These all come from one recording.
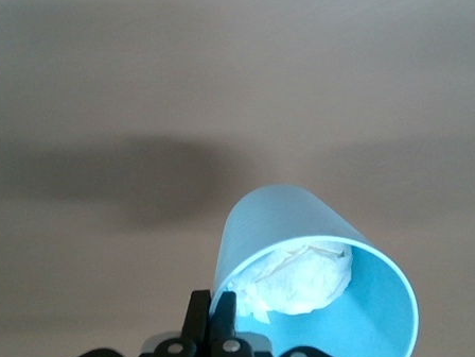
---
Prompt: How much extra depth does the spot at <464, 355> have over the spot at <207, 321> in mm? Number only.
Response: 268

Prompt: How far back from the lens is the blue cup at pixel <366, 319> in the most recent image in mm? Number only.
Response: 178

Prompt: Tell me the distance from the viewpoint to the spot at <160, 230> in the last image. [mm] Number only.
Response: 318

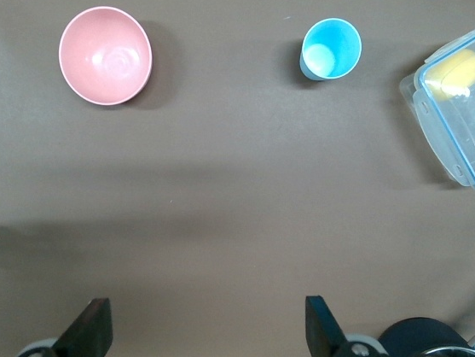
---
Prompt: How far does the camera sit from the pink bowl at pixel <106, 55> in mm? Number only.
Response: 498

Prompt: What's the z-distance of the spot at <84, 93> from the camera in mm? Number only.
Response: 475

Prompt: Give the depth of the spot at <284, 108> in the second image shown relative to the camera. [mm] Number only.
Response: 521

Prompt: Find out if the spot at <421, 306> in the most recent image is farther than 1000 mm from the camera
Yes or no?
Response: No.

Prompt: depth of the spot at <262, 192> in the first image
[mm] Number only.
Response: 212

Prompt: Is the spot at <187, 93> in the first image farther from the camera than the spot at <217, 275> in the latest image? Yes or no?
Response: No.

